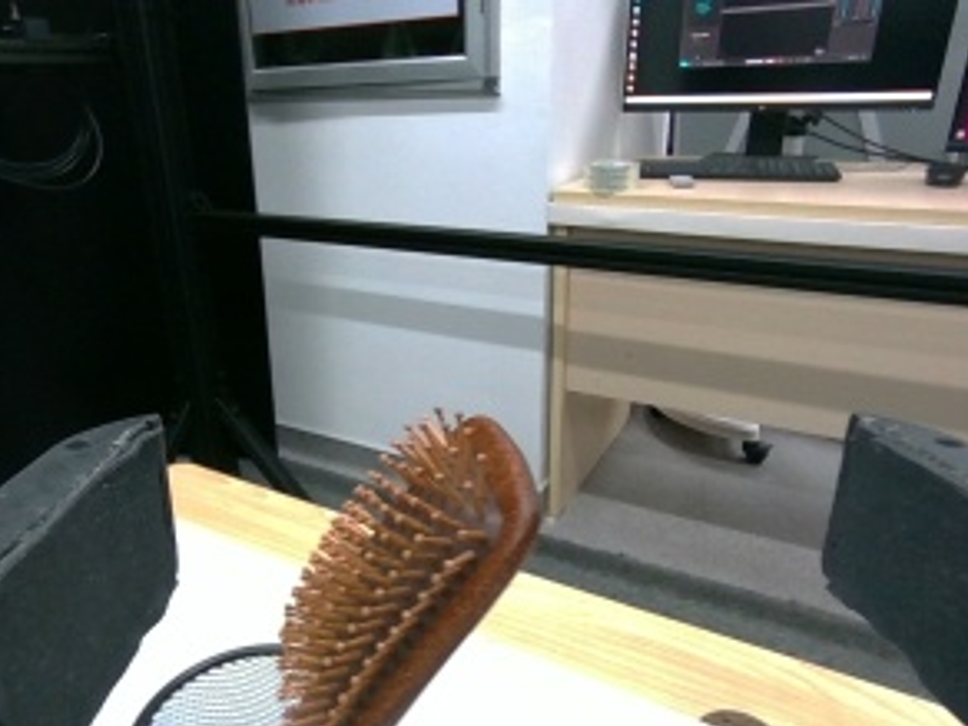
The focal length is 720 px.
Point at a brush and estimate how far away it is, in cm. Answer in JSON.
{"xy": [419, 551], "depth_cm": 22.4}
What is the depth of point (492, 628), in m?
0.482
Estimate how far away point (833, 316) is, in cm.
121.9
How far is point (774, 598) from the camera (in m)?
1.391
